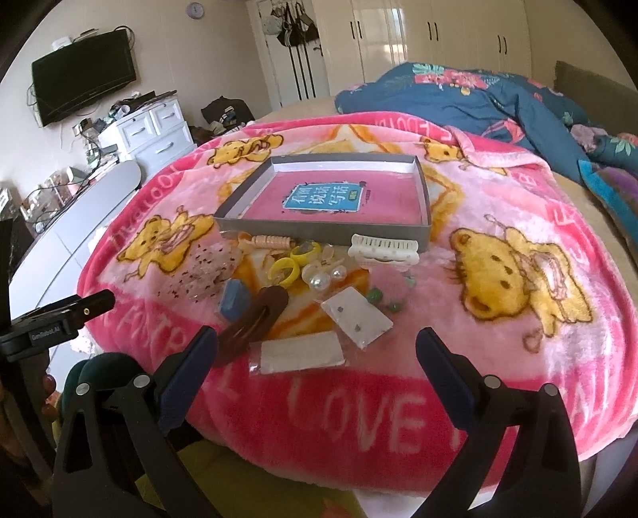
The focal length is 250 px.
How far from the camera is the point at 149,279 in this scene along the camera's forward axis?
29.9cm

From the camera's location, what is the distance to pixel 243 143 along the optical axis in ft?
2.178

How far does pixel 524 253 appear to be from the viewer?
0.240m

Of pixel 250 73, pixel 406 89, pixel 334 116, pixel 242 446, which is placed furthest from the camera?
pixel 250 73

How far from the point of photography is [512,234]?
27.0cm

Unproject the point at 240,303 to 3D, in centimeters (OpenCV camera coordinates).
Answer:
(-7.7, 4.2, 23.5)

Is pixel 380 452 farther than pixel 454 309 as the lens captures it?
No

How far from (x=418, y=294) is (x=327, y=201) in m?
0.217

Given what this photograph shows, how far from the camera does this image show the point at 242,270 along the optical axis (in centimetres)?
30.1

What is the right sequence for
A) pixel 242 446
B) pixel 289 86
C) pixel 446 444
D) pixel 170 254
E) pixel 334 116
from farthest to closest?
pixel 289 86 → pixel 334 116 → pixel 170 254 → pixel 242 446 → pixel 446 444

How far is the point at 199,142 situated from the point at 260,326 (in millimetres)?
1703

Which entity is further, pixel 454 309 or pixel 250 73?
pixel 250 73

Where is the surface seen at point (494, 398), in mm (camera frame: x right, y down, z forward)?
(56, 43, 53)

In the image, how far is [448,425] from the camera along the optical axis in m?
0.142

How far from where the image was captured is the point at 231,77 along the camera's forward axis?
2.057 meters

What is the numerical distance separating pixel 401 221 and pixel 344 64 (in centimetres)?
260.8

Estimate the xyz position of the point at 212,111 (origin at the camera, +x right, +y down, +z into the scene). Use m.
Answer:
(-0.977, -1.405, 1.827)

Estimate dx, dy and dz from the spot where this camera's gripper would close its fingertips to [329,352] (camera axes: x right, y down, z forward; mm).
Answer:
(9, 41, 69)

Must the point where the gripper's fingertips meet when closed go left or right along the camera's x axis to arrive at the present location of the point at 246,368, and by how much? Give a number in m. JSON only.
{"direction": "left", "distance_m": 0.067}

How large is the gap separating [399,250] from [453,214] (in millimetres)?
155

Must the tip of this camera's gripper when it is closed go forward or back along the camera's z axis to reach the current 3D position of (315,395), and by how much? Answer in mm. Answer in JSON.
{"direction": "forward", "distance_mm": 56}

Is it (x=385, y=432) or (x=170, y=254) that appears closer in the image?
(x=385, y=432)

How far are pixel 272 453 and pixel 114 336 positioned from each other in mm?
276

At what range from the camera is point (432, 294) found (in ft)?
0.763

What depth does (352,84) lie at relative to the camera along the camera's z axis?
6.934 ft

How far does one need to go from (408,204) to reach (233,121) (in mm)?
2121

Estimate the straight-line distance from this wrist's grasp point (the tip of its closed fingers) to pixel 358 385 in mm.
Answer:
92
